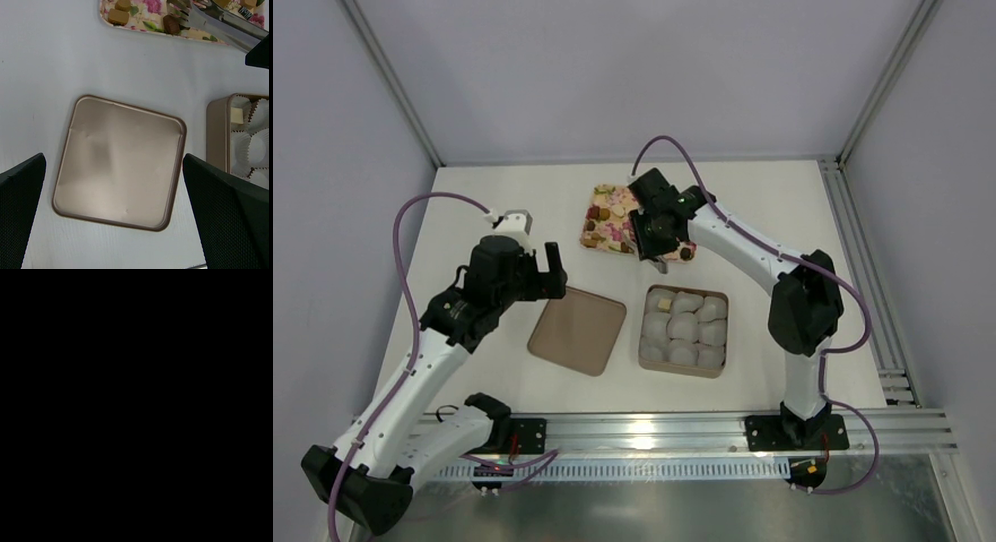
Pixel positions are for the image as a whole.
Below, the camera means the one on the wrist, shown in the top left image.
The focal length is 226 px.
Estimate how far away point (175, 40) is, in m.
0.382
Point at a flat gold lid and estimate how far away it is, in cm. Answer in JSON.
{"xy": [118, 166], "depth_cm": 35.3}
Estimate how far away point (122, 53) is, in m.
0.363
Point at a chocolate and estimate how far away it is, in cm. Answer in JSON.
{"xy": [118, 17], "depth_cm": 34.8}
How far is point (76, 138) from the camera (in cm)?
34.2
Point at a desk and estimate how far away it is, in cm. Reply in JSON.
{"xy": [10, 80], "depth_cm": 32.9}
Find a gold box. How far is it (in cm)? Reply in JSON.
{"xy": [217, 138], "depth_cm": 35.4}
